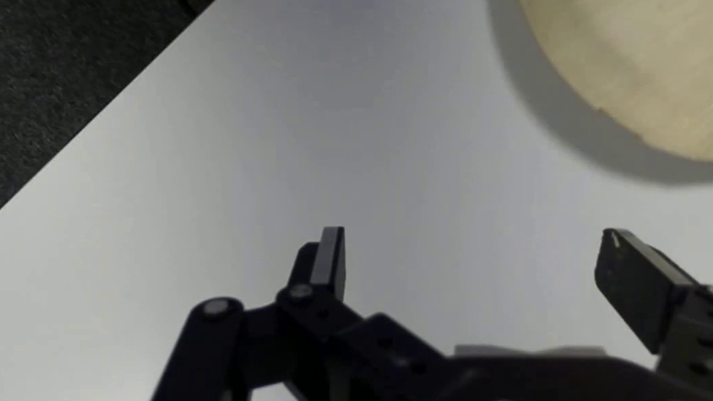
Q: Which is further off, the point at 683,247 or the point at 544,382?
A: The point at 683,247
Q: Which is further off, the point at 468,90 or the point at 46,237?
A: The point at 46,237
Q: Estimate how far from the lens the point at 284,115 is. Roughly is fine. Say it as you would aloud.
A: Twenty-nine centimetres
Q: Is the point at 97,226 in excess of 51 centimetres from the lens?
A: No
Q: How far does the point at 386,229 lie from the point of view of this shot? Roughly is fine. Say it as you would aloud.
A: Thirty centimetres
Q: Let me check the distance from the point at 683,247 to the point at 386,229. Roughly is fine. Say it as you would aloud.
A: Eighteen centimetres
